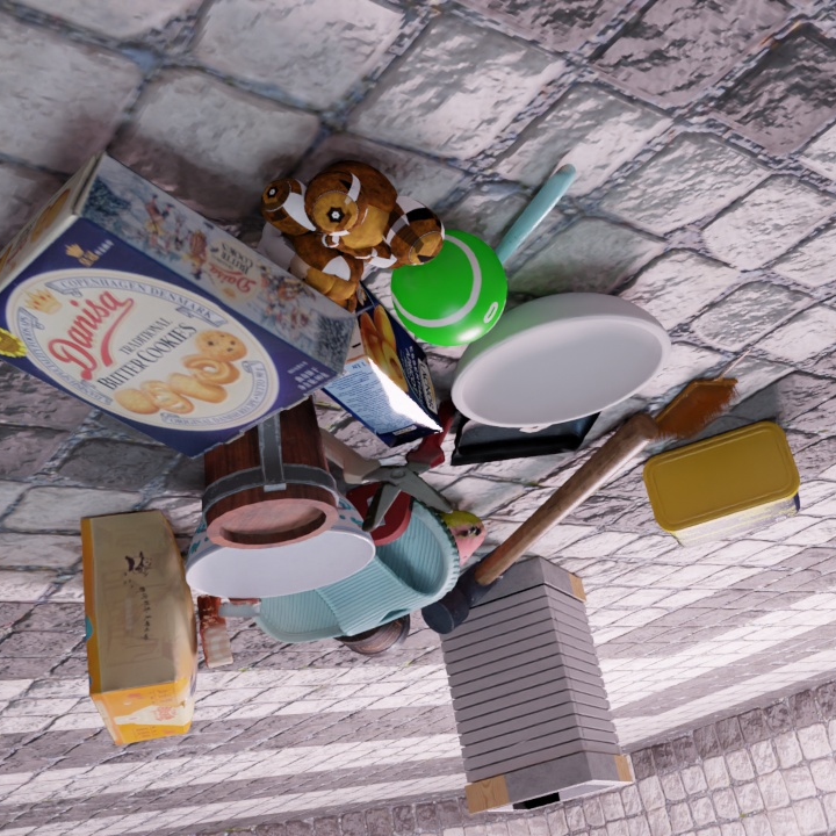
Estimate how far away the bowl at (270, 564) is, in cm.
83.9
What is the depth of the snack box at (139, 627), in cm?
90.4
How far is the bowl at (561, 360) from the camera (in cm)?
71.6
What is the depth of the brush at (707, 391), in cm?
87.9
